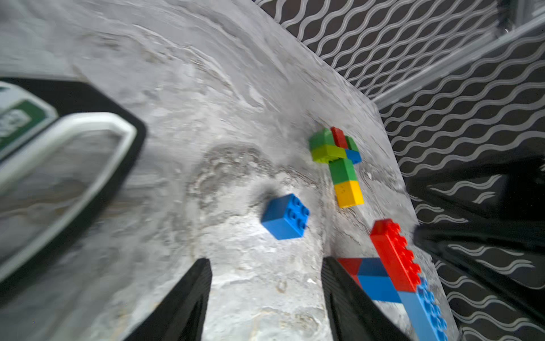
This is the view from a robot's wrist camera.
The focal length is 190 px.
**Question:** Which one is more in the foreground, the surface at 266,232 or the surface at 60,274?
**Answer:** surface at 60,274

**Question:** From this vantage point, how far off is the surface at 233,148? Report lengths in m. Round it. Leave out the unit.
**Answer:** 0.22

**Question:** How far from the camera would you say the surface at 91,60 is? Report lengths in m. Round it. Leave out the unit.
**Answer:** 0.16

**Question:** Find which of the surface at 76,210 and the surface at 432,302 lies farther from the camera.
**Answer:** surface at 432,302

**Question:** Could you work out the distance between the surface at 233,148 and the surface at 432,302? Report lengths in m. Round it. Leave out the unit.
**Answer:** 0.27

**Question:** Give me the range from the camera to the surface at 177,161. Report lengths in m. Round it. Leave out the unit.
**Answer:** 0.18

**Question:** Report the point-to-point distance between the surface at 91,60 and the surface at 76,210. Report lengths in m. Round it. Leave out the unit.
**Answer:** 0.12

